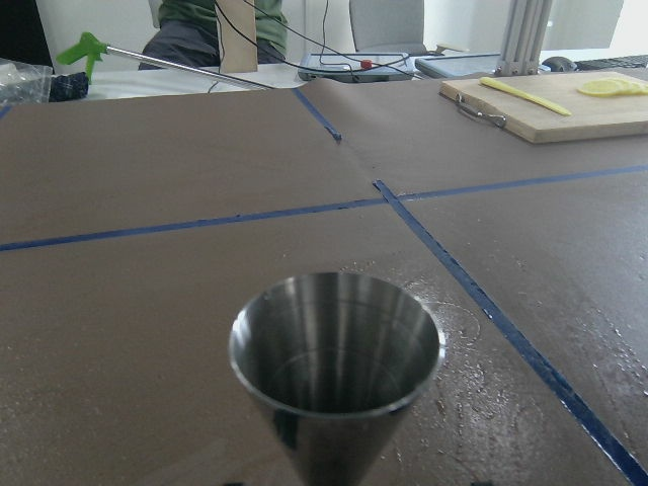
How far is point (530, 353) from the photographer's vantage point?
260mm

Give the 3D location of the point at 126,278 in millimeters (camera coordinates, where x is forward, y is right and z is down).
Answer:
(316, -133, 22)

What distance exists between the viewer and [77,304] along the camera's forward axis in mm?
293

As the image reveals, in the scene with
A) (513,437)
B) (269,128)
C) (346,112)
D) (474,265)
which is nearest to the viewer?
(513,437)

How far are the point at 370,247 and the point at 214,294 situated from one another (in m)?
0.119

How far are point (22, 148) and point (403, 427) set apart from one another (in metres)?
0.509

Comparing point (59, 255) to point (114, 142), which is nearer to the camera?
point (59, 255)

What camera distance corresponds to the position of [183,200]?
0.412 m

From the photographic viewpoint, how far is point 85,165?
47.6 centimetres

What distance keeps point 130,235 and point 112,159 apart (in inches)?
6.58

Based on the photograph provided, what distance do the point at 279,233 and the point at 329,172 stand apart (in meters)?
0.125

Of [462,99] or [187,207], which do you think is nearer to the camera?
[187,207]

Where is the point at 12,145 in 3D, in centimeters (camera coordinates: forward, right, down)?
(52.0, -34.6, -11.2)

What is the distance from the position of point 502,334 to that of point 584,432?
0.068 meters

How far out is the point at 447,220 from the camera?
0.388m

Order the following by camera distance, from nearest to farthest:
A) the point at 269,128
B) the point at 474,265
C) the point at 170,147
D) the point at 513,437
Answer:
the point at 513,437, the point at 474,265, the point at 170,147, the point at 269,128

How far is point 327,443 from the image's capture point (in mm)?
99

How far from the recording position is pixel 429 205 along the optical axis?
0.410m

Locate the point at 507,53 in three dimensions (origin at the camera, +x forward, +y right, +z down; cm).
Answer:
(78.9, 30.7, -32.3)

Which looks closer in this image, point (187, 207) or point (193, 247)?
point (193, 247)

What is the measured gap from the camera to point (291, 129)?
1.886 ft

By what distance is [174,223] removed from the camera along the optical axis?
1.245 feet

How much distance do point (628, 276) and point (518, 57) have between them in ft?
1.941
